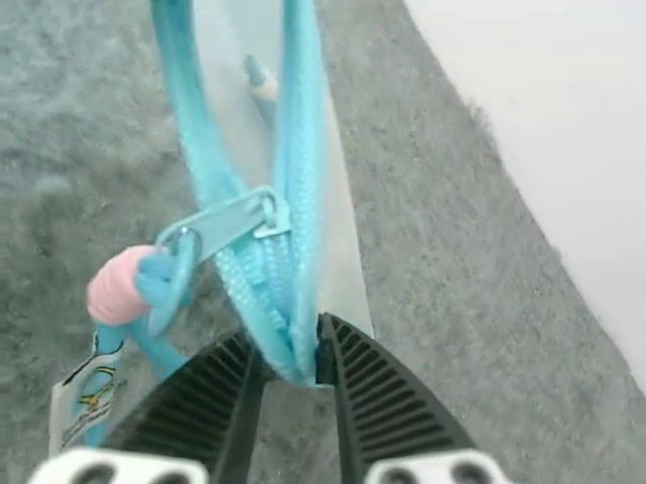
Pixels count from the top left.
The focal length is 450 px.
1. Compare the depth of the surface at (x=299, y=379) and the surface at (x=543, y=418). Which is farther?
the surface at (x=543, y=418)
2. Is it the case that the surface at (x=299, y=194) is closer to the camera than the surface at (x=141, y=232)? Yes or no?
yes
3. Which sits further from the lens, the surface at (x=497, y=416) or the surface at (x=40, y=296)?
the surface at (x=497, y=416)
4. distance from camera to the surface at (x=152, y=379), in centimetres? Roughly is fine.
about 22 centimetres
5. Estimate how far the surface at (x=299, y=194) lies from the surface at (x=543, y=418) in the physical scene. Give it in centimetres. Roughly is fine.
about 33 centimetres
